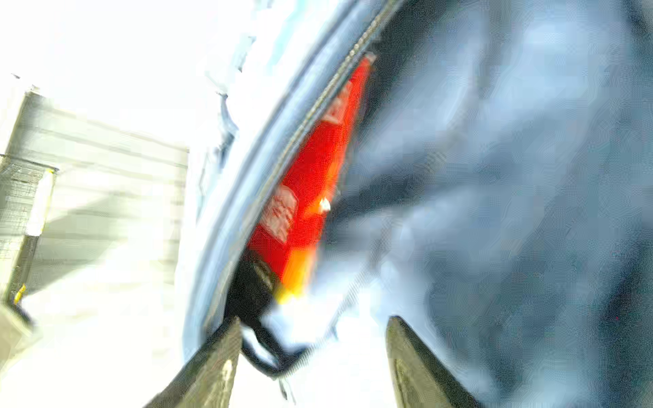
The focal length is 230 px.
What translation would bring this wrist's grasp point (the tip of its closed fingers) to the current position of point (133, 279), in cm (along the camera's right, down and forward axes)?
(-48.4, 15.1, 51.5)

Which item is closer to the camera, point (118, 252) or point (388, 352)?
point (388, 352)

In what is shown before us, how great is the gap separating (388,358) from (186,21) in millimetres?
610

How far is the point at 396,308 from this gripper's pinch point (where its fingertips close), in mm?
82

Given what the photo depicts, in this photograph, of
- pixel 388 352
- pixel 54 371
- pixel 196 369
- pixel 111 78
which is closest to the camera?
pixel 196 369

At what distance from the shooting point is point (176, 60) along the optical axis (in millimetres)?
541

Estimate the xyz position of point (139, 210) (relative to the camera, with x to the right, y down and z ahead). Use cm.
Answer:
(-49.8, 3.1, 65.1)

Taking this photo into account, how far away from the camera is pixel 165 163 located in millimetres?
725

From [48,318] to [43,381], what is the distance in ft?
0.380

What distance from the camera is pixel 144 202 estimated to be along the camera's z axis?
661mm

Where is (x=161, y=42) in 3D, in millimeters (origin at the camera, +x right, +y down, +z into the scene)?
(-333, -316, 496)

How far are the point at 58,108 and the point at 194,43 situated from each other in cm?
39.6

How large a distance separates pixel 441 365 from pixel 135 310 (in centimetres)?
77.1

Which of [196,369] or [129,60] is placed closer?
[196,369]

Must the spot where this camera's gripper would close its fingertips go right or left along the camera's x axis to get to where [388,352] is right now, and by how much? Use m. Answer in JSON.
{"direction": "right", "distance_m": 0.032}

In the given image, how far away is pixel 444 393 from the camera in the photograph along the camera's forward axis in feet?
0.199

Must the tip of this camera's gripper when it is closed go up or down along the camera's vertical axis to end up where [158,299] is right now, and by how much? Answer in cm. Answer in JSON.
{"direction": "down", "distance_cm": 21.5}

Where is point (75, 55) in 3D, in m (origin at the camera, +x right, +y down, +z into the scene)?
(-0.542, -0.302, 0.516)

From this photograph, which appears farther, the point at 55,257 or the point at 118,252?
the point at 118,252

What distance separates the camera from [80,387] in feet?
1.666

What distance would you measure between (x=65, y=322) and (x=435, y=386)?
0.771m

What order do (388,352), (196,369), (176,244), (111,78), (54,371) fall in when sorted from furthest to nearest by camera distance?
(176,244) > (111,78) > (54,371) > (388,352) > (196,369)

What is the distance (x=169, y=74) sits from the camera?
0.580 metres

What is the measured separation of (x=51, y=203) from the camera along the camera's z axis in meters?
0.529

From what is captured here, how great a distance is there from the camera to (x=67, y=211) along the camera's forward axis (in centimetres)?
54.6

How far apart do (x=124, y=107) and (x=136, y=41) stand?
25.4cm

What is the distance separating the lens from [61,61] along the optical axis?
1.727 ft
